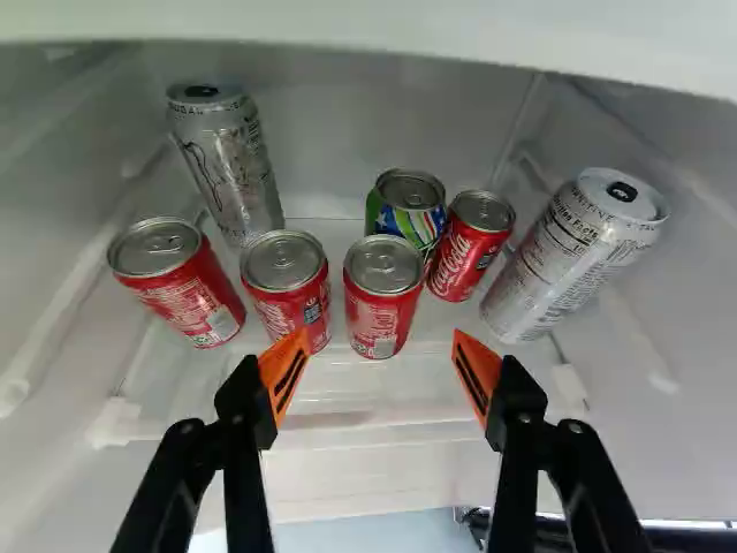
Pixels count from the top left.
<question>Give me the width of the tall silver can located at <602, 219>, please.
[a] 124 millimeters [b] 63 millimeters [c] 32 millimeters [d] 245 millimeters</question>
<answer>[b]</answer>
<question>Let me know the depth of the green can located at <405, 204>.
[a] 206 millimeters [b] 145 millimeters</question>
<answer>[a]</answer>
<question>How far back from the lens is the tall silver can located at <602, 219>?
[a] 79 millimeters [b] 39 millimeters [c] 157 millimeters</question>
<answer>[c]</answer>
